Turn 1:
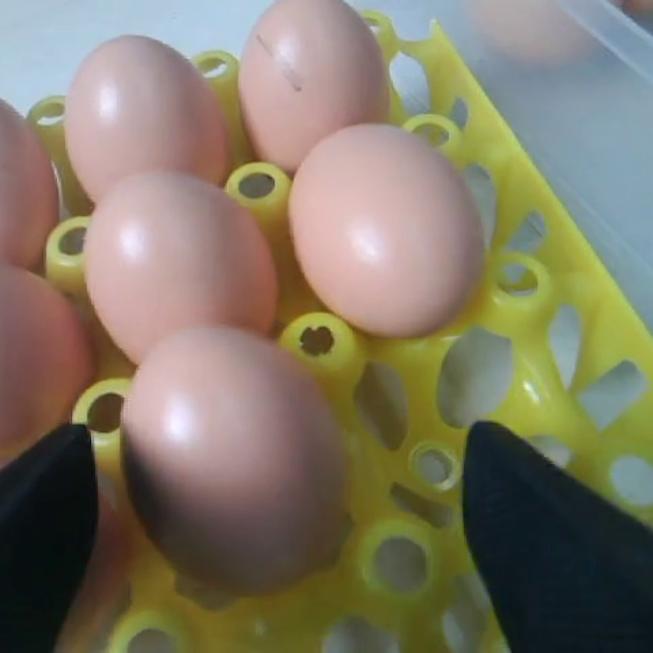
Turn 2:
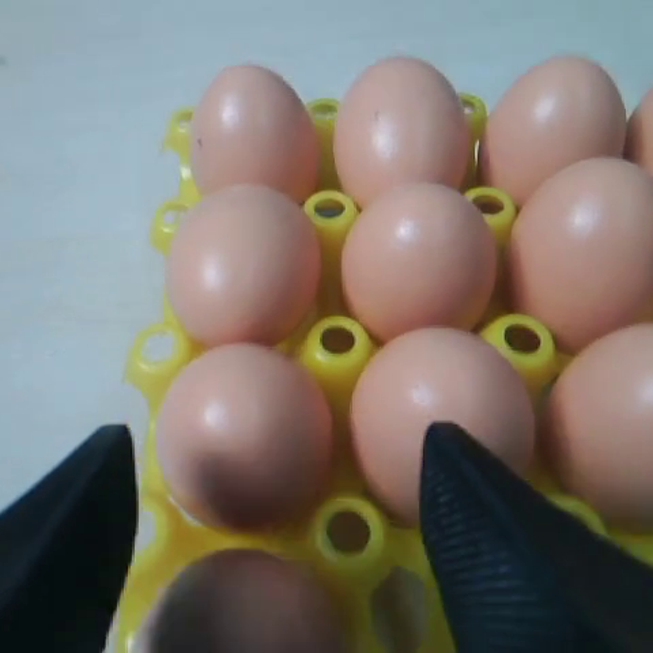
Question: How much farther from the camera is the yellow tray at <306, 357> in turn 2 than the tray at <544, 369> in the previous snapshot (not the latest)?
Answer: 26 mm

